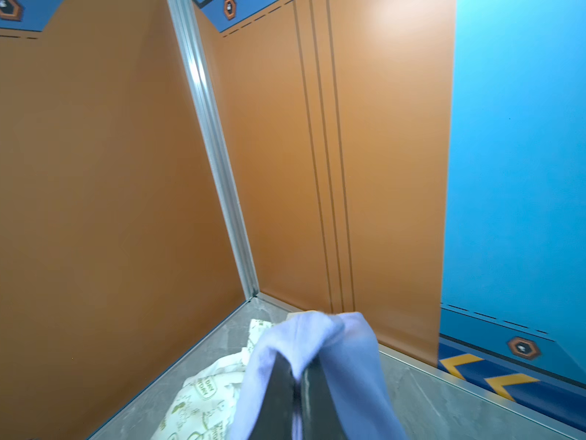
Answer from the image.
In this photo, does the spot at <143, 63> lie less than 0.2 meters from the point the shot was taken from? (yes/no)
no

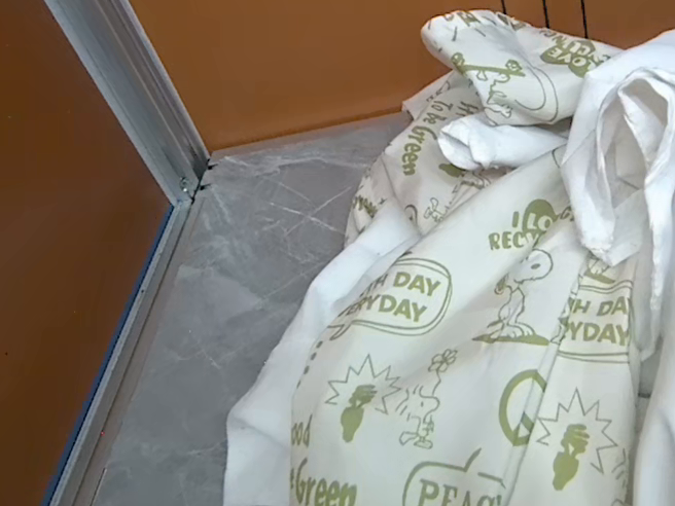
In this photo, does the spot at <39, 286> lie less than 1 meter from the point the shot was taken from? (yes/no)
yes

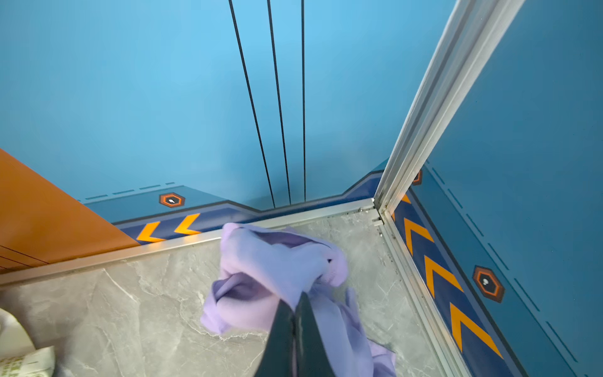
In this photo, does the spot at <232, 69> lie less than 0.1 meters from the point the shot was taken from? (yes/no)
no

